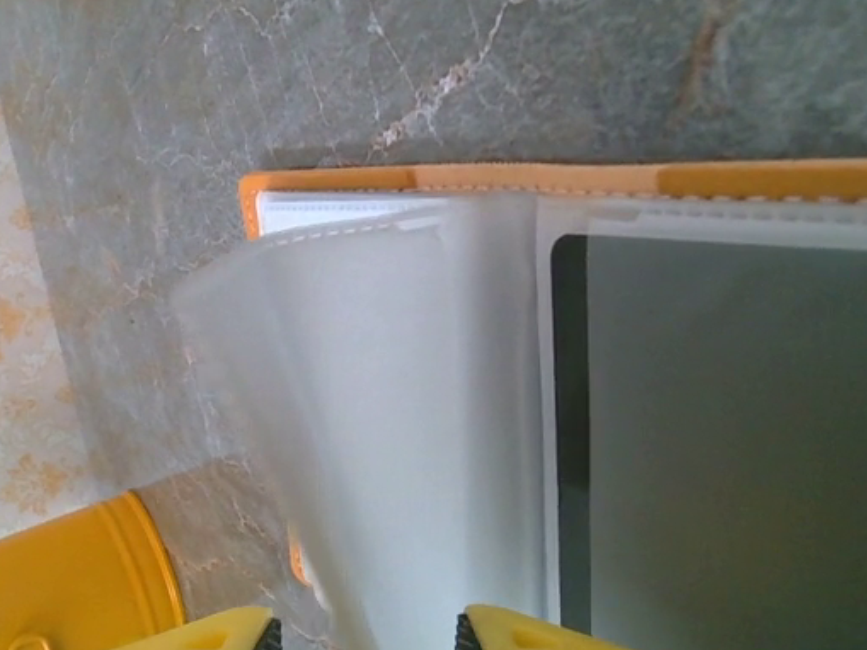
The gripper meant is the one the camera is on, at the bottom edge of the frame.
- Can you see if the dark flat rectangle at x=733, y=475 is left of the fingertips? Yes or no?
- no
